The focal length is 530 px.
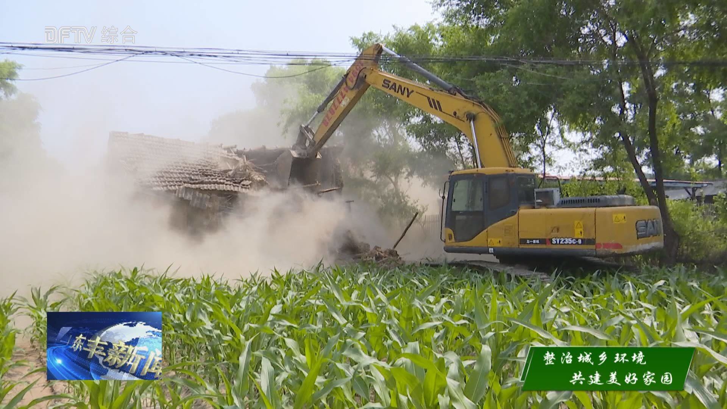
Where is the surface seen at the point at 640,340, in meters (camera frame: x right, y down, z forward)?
(1.50, 0.73, 2.86)

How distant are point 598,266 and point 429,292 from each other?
477 centimetres

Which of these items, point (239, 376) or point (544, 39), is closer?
point (239, 376)

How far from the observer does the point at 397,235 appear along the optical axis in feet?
64.1

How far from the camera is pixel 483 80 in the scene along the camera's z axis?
40.3ft

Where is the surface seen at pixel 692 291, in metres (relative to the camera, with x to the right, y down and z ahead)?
(3.09, 0.82, 4.96)

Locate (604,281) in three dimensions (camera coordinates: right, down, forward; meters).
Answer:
(2.65, 0.85, 5.83)

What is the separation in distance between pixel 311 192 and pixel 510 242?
19.6ft

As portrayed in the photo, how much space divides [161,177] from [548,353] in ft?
32.8

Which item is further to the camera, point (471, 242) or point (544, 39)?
point (544, 39)

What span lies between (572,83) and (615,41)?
172cm

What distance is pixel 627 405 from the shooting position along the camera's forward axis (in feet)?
7.38

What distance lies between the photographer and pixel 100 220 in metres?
10.5

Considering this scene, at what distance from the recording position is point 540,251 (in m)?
7.24

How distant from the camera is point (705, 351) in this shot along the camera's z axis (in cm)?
262

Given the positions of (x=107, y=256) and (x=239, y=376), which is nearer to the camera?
(x=239, y=376)

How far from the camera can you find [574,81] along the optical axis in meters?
10.6

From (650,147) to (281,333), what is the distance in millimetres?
9840

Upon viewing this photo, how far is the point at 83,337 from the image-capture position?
7.45ft

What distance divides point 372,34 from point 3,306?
20517mm

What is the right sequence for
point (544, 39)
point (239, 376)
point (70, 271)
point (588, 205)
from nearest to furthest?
1. point (239, 376)
2. point (588, 205)
3. point (70, 271)
4. point (544, 39)

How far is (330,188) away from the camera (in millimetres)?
12883

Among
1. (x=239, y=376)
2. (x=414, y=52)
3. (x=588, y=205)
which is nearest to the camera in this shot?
(x=239, y=376)
